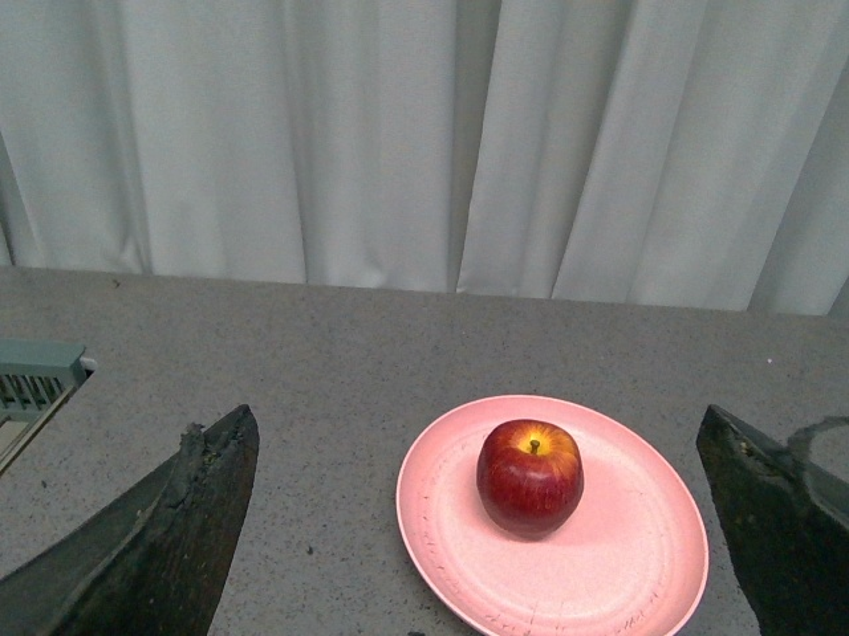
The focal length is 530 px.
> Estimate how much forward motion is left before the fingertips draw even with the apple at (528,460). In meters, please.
0.188 m forward.
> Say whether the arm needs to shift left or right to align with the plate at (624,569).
Right, that's it.
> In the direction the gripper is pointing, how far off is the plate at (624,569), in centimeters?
Approx. 15.8 cm.
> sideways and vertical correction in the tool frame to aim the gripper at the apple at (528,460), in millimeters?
You'd move 62 mm to the right and 193 mm down.
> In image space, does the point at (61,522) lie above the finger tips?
No.
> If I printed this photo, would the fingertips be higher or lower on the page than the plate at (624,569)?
The fingertips are higher in the photo.
